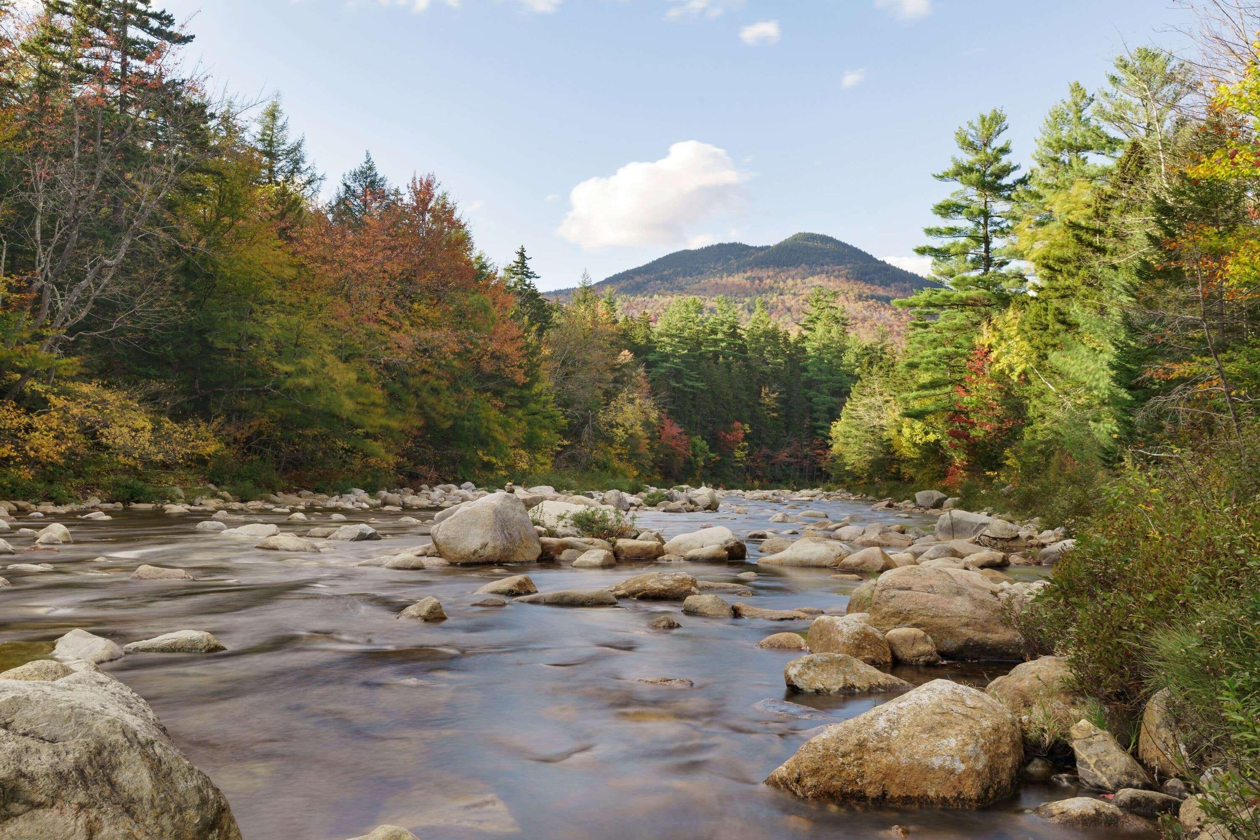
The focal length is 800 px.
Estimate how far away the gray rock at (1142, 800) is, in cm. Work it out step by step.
Opposite edges: (1113, 795), (1178, 810)
Actual span ≈ 32.7 cm
Apparent span = √((1178 − 1113)² + (810 − 795)²) = 67 px
Distance = focal length × actual span / apparent span = 800 × 32.7 / 67 = 390.4 cm
